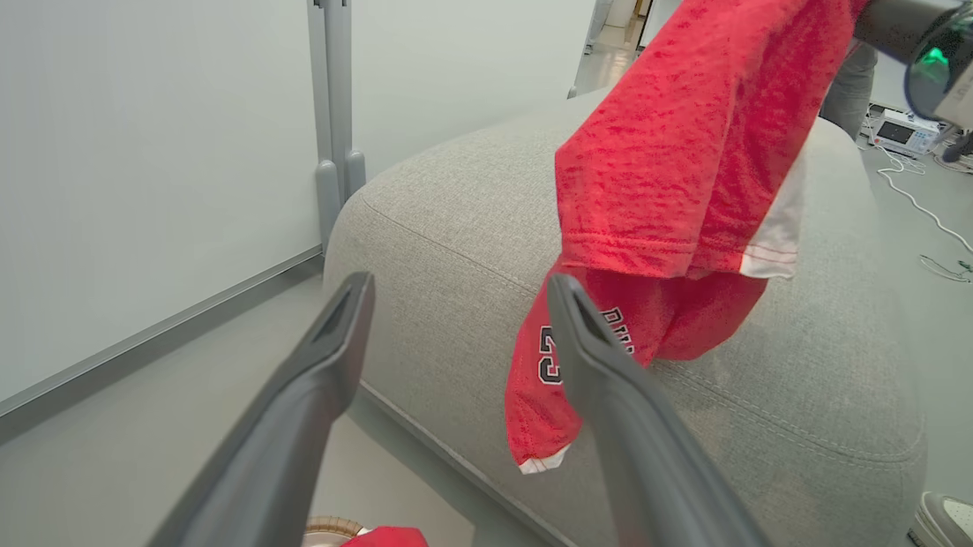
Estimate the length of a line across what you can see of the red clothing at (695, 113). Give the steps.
Actual span ~ 11.0 cm
Edge pixels: (634, 62), (801, 201)
Span in the image = sqrt((801 - 634)**2 + (201 - 62)**2) = 217 px
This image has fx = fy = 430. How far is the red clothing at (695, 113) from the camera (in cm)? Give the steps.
Depth = focal length * actual span / span in the image = 430 * 11.0 / 217 = 21.8 cm
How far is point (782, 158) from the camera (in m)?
0.203
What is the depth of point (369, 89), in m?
0.734
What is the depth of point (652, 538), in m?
0.056
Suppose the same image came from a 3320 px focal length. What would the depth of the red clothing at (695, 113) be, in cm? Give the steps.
Depth = focal length * actual span / span in the image = 3320 * 11.0 / 217 = 168.3 cm
